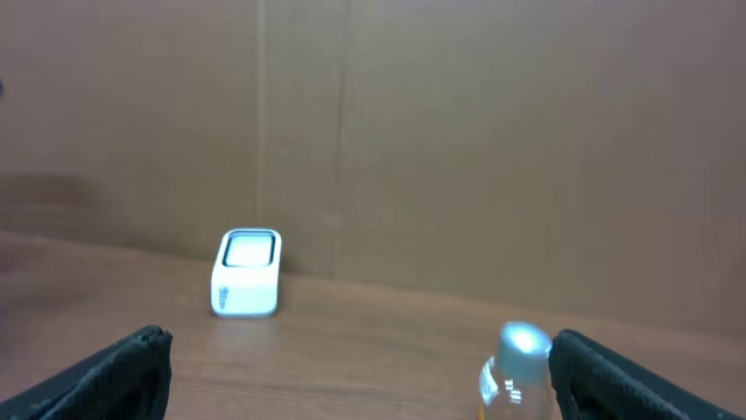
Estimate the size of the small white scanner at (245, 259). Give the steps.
Real span ≈ 13.7 cm
Endpoints: (242, 317), (248, 229)
Apparent span = √((248 - 242)² + (317 - 229)²) = 88 px
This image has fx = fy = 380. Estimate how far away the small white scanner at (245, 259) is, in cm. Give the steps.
Distance from the camera = focal length · real span / apparent span = 380 · 13.7 / 88 = 59.2 cm
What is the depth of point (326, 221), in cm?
64.8
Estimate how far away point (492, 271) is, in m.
0.612
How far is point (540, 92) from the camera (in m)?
0.540
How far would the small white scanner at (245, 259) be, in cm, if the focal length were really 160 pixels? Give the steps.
Distance from the camera = focal length · real span / apparent span = 160 · 13.7 / 88 = 24.9 cm
